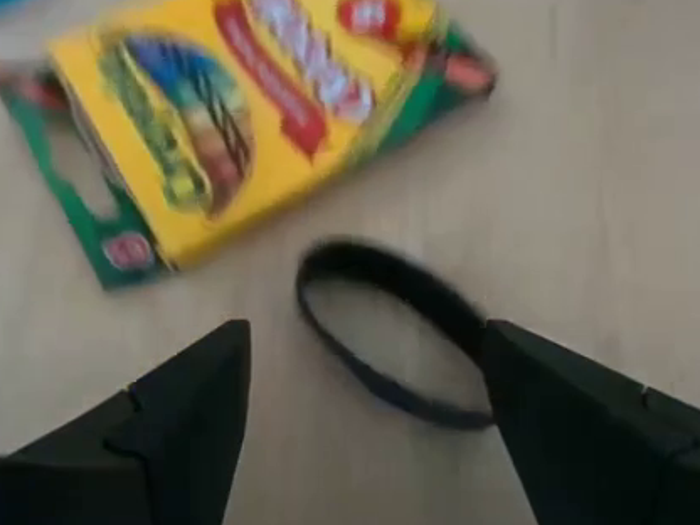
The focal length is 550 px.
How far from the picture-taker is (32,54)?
5.73 inches

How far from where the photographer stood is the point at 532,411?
0.089 meters

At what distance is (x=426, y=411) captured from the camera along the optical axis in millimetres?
123

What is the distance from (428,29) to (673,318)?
0.097 m

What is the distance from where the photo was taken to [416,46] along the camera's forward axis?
5.71 inches

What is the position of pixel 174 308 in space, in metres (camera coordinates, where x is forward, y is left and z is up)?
(0.127, 0.041, -0.011)

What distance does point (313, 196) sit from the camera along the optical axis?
13.9 centimetres

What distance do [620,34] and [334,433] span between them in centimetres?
14.3

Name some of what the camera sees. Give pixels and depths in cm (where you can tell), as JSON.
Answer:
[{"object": "crayon box", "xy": [239, 101], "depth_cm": 13.7}, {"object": "dark band", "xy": [397, 334]}]

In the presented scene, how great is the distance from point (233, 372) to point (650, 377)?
0.101 metres

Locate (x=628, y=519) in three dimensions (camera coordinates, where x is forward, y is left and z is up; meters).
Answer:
(0.068, -0.033, -0.031)

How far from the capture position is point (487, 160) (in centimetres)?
14.8

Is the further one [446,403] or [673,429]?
[446,403]

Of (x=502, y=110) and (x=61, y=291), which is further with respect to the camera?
(x=502, y=110)

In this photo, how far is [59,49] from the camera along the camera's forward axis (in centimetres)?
13.8

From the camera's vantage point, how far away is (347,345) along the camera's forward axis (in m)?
0.128

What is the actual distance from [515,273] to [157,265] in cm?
8.8

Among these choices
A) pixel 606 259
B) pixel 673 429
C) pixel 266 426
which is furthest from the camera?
pixel 606 259
